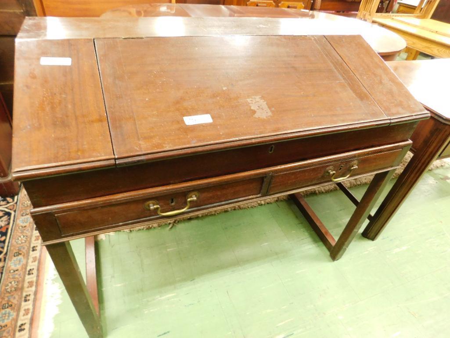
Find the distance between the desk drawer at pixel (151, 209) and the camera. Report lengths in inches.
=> I'd say 31.9 inches.
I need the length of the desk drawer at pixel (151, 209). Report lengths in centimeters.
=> Best guess, 47.0 centimeters.
